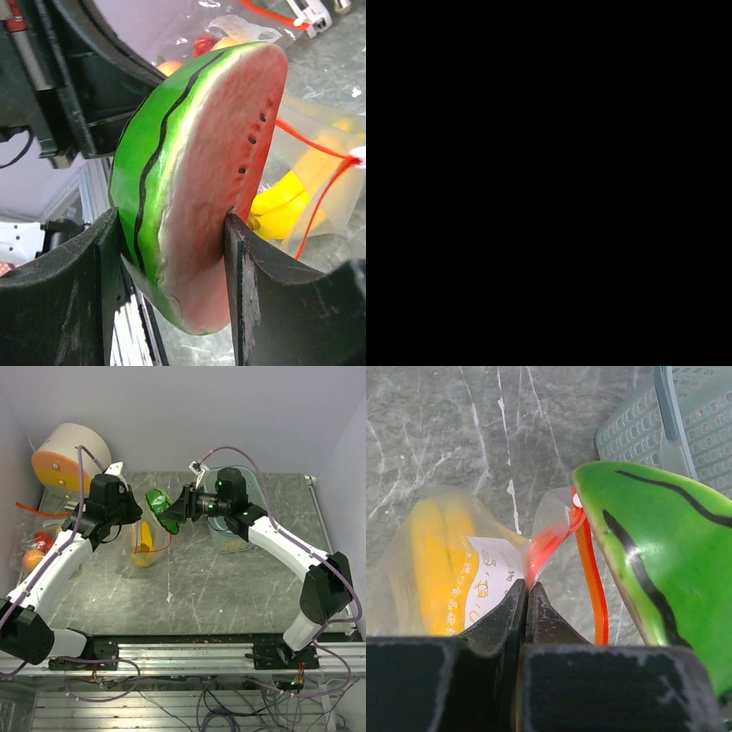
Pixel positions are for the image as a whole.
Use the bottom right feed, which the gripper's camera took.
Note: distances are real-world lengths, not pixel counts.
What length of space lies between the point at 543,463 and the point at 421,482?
16.7 cm

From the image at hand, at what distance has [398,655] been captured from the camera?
35 mm

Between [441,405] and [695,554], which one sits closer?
[695,554]

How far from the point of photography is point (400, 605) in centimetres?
33.2

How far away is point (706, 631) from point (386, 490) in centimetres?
35.2

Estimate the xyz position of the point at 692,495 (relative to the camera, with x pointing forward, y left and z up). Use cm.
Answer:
(12.2, -5.8, 2.2)

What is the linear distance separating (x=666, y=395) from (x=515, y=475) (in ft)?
0.667

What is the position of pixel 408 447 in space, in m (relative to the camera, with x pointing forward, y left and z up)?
(0.356, 0.169, 0.123)

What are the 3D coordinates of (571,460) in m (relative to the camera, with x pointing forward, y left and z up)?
(0.448, -0.033, 0.133)

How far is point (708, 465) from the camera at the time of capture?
0.412 meters

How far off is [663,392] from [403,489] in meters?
0.303

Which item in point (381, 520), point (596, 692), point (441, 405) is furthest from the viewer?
point (441, 405)

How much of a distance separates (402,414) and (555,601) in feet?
1.002

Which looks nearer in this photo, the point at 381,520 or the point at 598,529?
the point at 598,529

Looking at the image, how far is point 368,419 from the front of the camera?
13.40 inches

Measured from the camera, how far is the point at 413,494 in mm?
352

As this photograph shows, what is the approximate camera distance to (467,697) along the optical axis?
4.0 centimetres

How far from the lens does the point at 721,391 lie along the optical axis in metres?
0.374

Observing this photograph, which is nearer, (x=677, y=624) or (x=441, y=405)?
(x=677, y=624)

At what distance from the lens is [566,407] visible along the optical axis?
455 millimetres

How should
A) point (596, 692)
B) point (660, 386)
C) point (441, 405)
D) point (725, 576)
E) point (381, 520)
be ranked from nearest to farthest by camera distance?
1. point (596, 692)
2. point (725, 576)
3. point (660, 386)
4. point (381, 520)
5. point (441, 405)

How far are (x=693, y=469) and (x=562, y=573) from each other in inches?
8.20

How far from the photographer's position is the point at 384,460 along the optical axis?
34.3 centimetres
